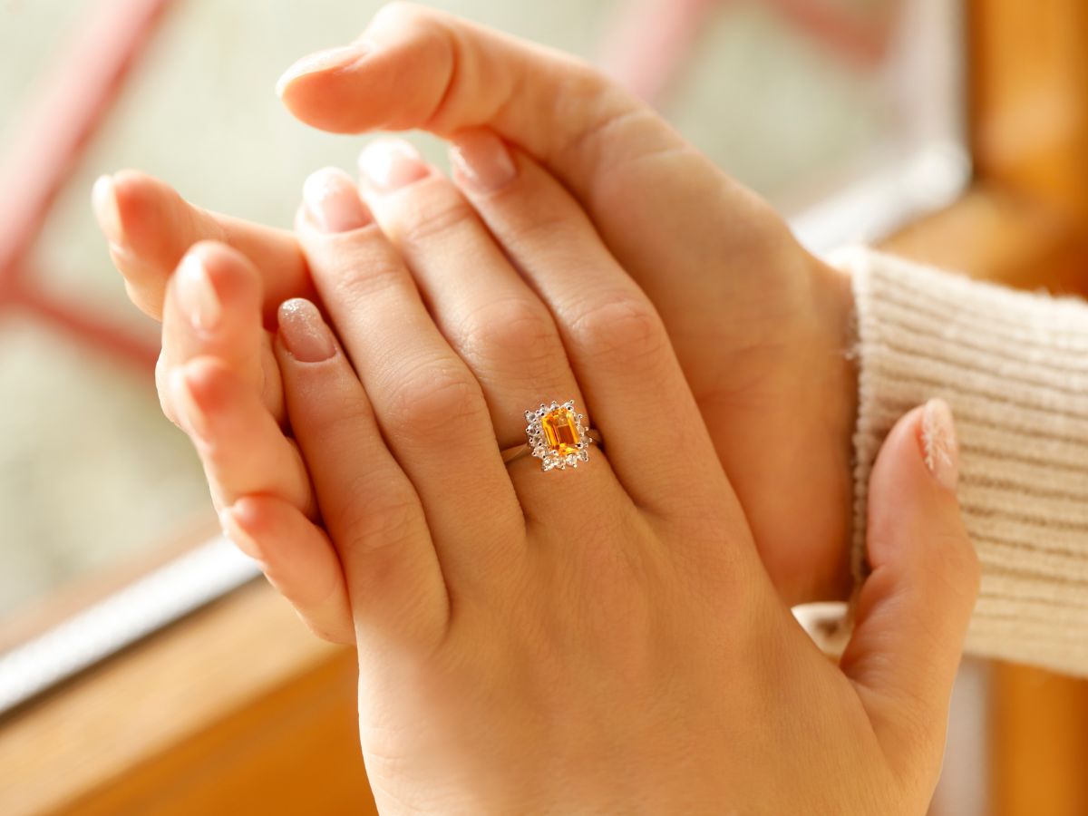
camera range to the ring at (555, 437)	33 centimeters
